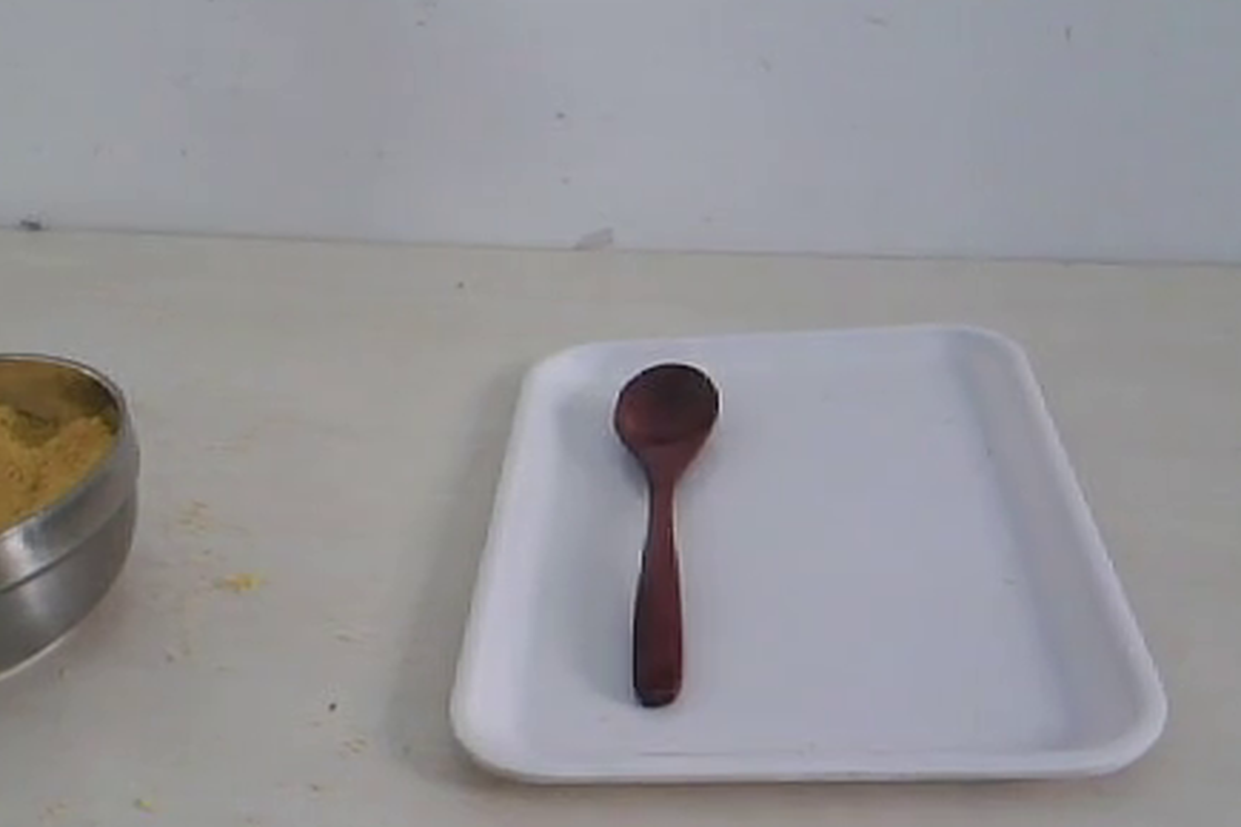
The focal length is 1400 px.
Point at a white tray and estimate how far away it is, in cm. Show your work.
Position in the image: (911, 611)
Edges: (483, 561), (1105, 550)
Span in the image = sqrt((1105 - 483)**2 + (561 - 550)**2) = 622 px
Physical span ~ 19.7 cm
Distance from the camera = focal length * physical span / span in the image = 1400 * 19.7 / 622 = 44.3 cm
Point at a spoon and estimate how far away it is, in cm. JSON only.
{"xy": [668, 400], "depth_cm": 53.0}
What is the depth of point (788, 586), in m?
0.46
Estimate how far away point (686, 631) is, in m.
0.44
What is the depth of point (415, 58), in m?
0.66
